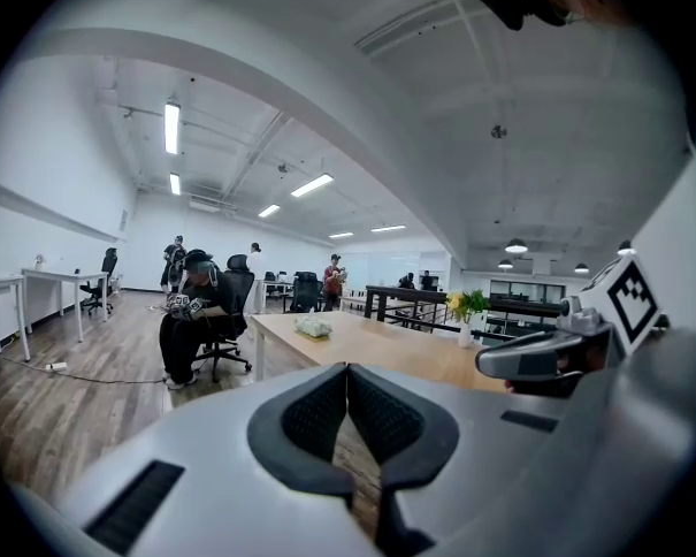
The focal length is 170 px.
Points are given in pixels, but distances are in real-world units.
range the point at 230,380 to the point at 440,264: 20.2 ft
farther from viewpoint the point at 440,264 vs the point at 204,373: the point at 440,264
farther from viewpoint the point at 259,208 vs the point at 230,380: the point at 259,208
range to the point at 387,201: 16.4 ft
